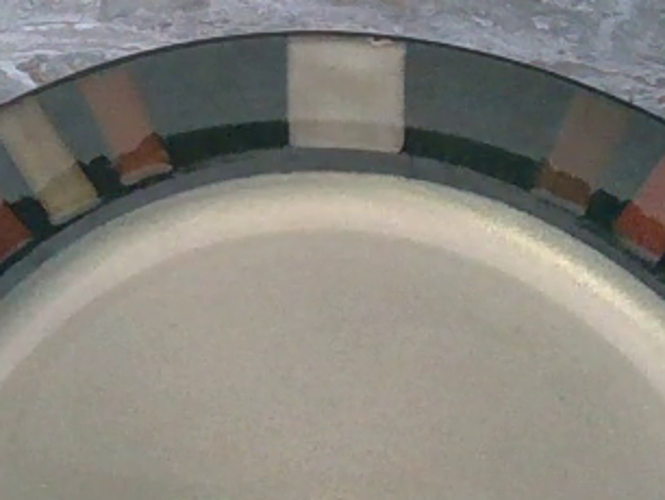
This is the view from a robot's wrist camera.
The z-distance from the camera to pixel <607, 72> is 24 cm.
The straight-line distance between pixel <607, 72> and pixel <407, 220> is 9 cm.
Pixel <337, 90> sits 19 cm from the camera.
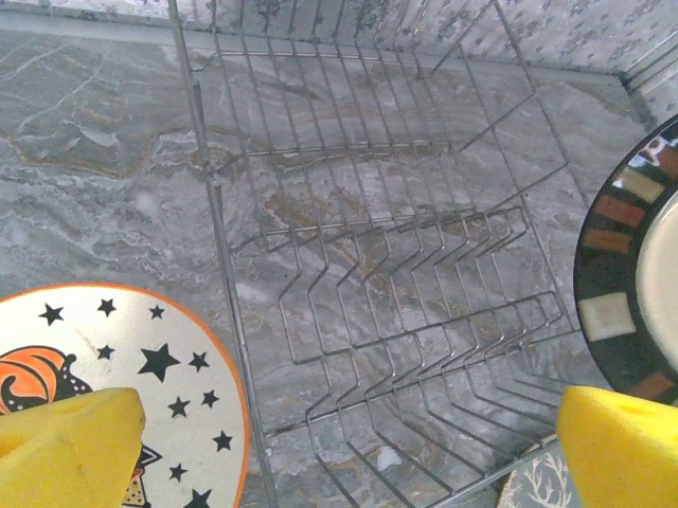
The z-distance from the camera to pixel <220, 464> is 28 cm.
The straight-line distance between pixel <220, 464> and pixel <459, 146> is 41 cm.
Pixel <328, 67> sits 47 cm from the camera.
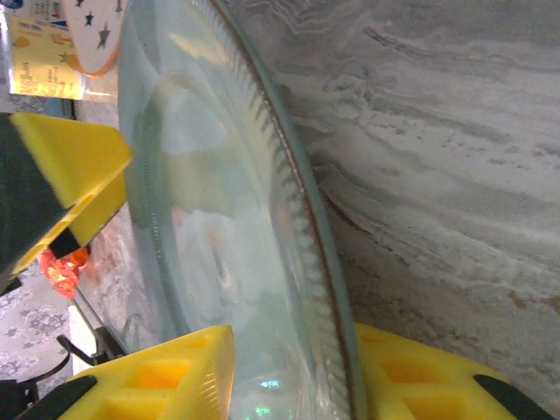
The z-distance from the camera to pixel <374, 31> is 10 cm.
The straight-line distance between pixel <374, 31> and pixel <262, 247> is 9 cm.
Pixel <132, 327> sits 32 cm from the camera.
